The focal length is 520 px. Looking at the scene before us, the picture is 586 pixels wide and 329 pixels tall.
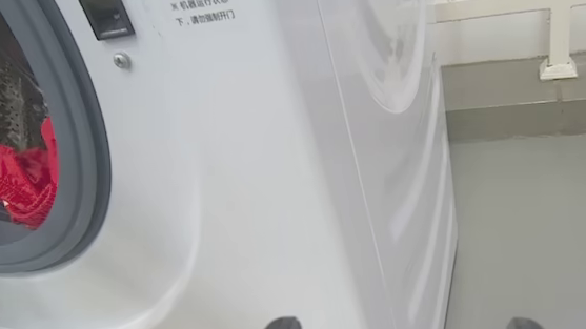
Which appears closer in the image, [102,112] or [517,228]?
[102,112]

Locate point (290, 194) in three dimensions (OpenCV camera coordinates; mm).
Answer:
(-1, 17, 273)

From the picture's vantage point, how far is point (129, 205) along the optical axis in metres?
0.34

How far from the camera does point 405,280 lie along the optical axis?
15.86 inches

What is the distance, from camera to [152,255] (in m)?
0.36

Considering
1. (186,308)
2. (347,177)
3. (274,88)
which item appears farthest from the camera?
(186,308)

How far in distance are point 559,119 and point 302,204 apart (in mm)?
765

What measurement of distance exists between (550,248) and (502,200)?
139 millimetres

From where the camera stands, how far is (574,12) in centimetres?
96.8

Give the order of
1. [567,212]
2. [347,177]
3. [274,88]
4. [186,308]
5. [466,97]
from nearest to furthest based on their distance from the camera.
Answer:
[274,88], [347,177], [186,308], [567,212], [466,97]

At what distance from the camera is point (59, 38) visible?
11.58 inches

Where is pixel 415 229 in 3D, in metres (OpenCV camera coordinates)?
(0.107, 0.058, 0.444)

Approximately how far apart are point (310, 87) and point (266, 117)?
25mm

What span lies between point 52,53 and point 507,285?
0.55 metres

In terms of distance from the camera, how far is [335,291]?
0.30m

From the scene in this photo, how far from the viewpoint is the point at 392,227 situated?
378 millimetres

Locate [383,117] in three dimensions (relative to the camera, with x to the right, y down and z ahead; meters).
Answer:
(0.063, -0.032, 0.362)

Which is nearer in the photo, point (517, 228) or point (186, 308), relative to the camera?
point (186, 308)

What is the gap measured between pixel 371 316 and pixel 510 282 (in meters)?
0.38

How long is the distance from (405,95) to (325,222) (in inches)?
7.56

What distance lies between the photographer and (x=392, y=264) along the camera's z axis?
0.38m

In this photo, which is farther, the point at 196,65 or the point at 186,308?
the point at 186,308

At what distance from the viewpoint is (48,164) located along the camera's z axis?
0.47 meters
